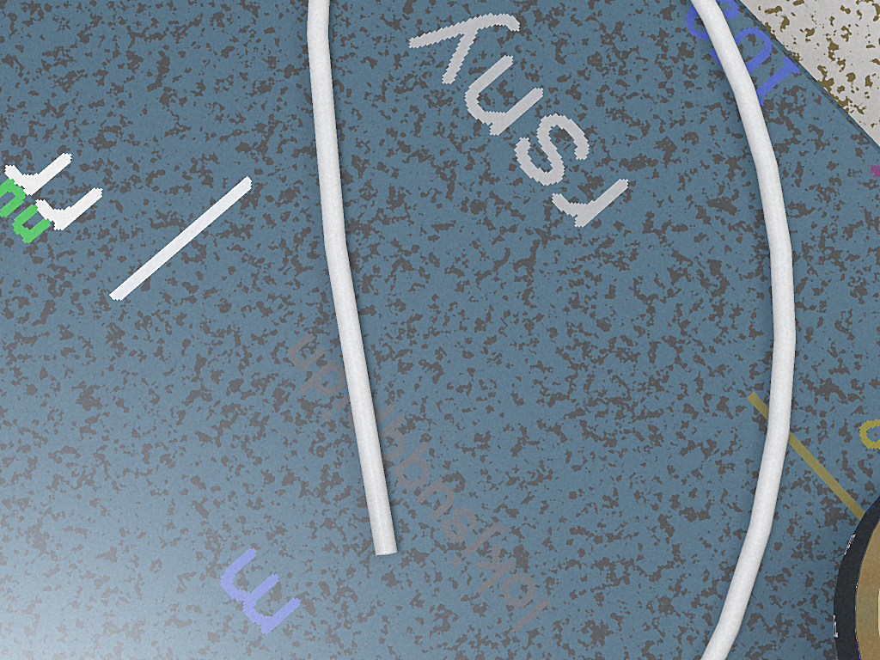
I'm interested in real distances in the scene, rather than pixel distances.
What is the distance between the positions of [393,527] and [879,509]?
0.367 ft

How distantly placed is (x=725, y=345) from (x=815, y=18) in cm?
100.2

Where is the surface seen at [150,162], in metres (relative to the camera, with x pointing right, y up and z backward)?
(-0.070, 0.041, -0.508)

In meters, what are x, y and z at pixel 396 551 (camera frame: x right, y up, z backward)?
(-0.010, -0.052, -0.489)

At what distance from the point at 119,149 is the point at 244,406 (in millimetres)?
70

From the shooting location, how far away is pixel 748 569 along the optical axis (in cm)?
48.7

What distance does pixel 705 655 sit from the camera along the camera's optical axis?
0.48 meters

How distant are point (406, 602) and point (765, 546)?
8.5 cm

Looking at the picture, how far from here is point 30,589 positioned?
1.610 feet

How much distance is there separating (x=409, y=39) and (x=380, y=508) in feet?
0.38

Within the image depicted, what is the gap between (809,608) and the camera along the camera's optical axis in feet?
1.61

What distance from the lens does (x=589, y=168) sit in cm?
50.8

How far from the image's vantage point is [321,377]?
49.9cm

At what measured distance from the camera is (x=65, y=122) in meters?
0.51

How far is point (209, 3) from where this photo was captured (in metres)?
0.51

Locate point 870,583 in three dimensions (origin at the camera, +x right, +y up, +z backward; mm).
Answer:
(94, -55, -458)

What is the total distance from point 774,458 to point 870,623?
0.05 m

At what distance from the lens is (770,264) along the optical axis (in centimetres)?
50.4
